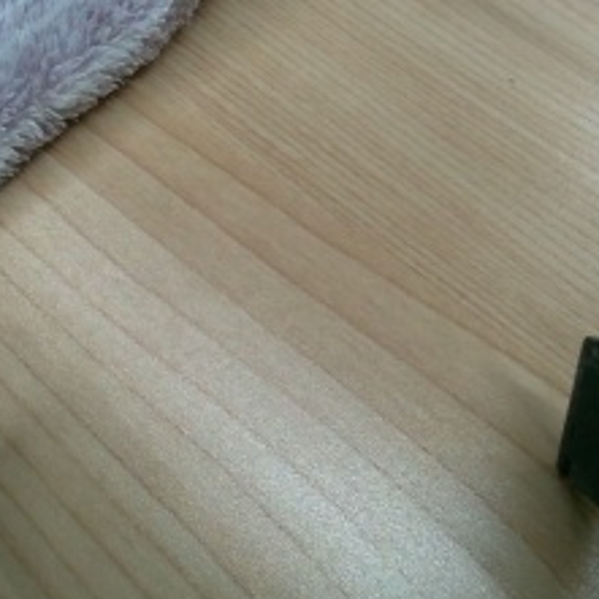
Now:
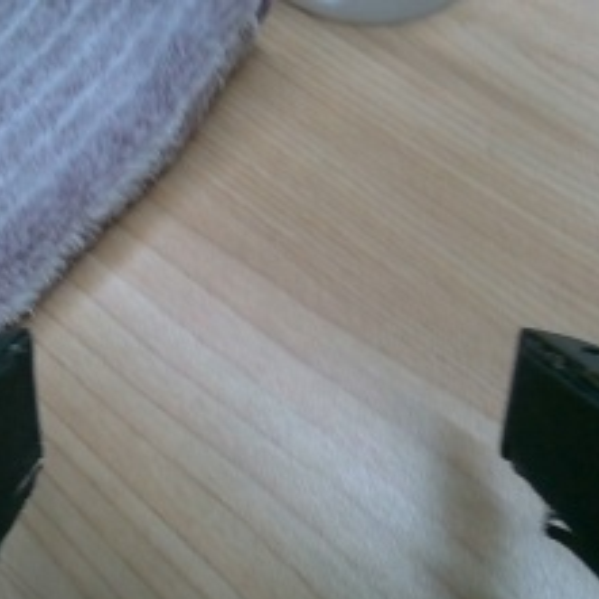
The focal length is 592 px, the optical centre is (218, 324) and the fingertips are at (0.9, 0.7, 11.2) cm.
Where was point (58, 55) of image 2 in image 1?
out of view
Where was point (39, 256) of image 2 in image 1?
out of view
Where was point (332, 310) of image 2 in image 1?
[334, 233]
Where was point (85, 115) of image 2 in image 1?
out of view
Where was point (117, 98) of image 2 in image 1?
out of view
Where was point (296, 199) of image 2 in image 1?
[296, 113]
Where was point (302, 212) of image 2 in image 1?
[301, 127]
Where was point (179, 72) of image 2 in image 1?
out of view
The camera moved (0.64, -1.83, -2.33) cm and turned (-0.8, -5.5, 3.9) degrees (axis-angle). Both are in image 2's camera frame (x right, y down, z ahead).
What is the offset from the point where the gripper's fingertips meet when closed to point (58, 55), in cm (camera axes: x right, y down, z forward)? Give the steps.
Match in image 1: out of view, so can't triangulate
Depth by eye ≈ 16.5 cm
Right of the camera = (x − centre x) × depth / focal length = (58 − 218) × 16.5 / 592 = -4.5 cm
Down from the camera = (y − centre y) × depth / focal length = (55 − 324) × 16.5 / 592 = -7.5 cm
Offset = (right, down, depth) − fingertips = (-4.5, -7.5, 16.5) − (0.9, 0.7, 11.2) = (-5.4, -8.2, 5.3) cm
If I closed now, would that point be between the fingertips? no
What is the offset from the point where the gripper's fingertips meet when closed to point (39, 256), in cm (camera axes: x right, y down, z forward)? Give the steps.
Match in image 1: out of view, so can't triangulate
Depth by eye ≈ 14.2 cm
Right of the camera = (x − centre x) × depth / focal length = (39 − 218) × 14.2 / 592 = -4.3 cm
Down from the camera = (y − centre y) × depth / focal length = (256 − 324) × 14.2 / 592 = -1.6 cm
Offset = (right, down, depth) − fingertips = (-4.3, -1.6, 14.2) − (0.9, 0.7, 11.2) = (-5.2, -2.3, 3.0) cm
If I closed now, would that point be between the fingertips? no
